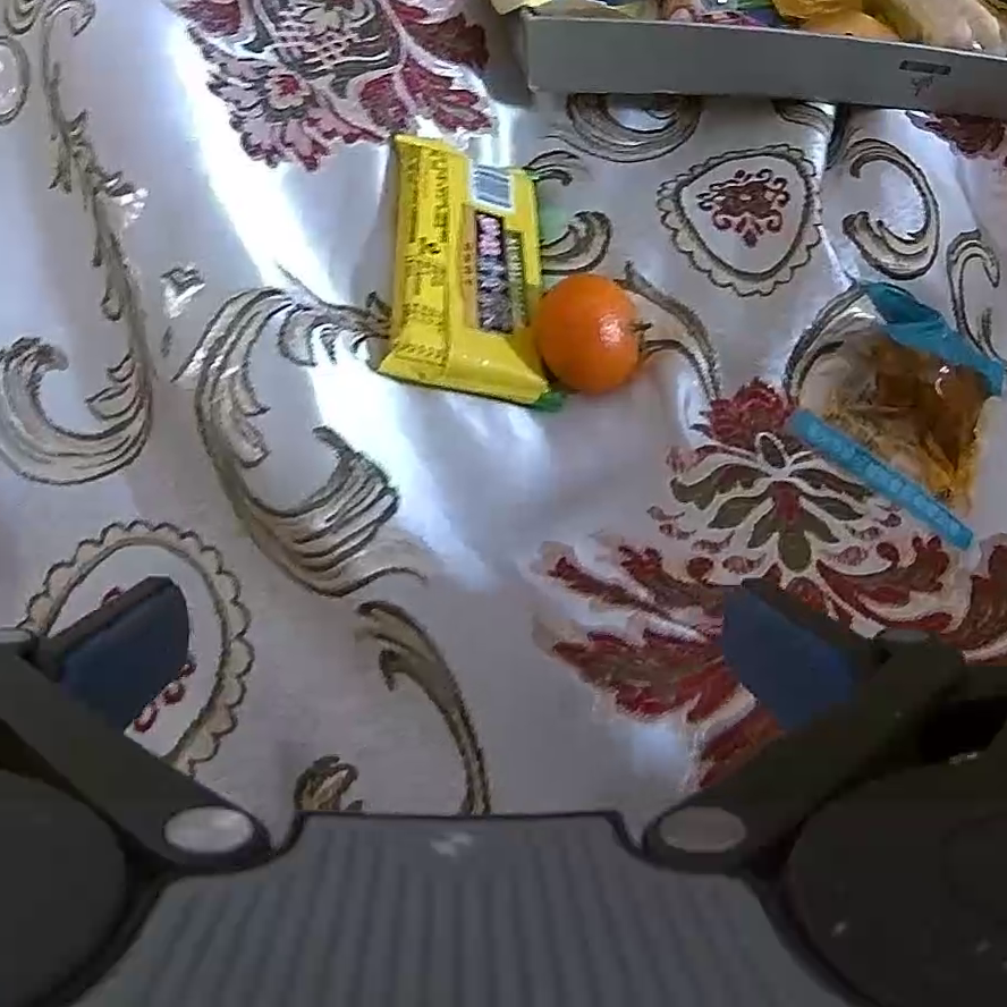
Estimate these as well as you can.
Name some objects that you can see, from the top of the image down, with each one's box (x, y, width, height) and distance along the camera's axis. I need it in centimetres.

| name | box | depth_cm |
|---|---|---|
| yellow snack package | [379, 136, 171, 269] | 27.1 |
| orange fruit | [533, 273, 109, 121] | 25.6 |
| clear plastic food package | [792, 284, 213, 265] | 24.8 |

